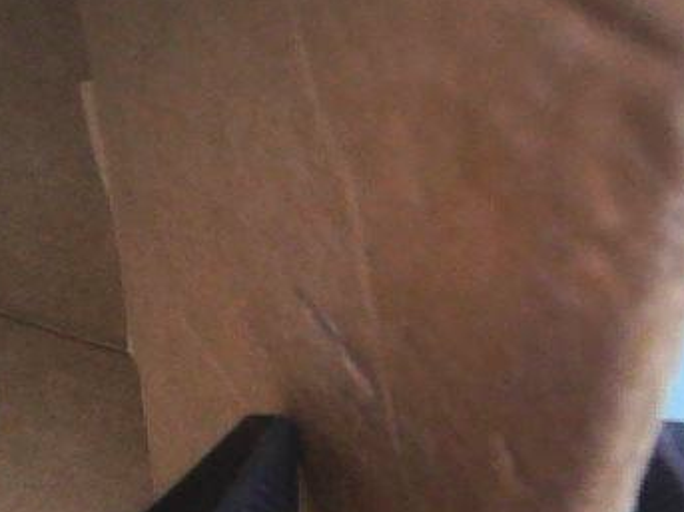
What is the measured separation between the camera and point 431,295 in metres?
0.094

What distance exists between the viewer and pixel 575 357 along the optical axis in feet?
0.285

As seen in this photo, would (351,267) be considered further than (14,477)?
No

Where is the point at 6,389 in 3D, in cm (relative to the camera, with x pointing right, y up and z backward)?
(-7.9, -3.1, -24.7)

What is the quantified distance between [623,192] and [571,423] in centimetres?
2.5

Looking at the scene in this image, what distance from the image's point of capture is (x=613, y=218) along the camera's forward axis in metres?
0.079

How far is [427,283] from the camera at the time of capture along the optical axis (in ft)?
0.308

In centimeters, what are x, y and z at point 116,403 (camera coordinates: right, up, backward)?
(-5.3, -3.5, -24.2)

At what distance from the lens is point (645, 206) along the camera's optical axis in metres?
0.078

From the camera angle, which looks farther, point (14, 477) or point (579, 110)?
point (14, 477)

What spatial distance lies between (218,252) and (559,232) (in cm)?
6.1

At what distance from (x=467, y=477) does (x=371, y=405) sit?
0.014m

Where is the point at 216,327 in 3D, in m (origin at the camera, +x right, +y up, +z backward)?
(-0.018, -0.010, -0.143)

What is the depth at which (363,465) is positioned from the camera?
119 mm

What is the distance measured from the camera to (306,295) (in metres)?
0.114

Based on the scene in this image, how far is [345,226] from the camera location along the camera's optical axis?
101mm

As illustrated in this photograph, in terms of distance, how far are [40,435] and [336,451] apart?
0.136m

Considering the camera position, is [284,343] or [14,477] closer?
[284,343]

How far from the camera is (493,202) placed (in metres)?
0.084

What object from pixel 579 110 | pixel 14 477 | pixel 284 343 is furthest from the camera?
pixel 14 477

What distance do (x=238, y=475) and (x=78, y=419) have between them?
5.82 inches

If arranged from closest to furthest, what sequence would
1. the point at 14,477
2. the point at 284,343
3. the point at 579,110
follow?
the point at 579,110 → the point at 284,343 → the point at 14,477

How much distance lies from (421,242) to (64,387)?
174mm
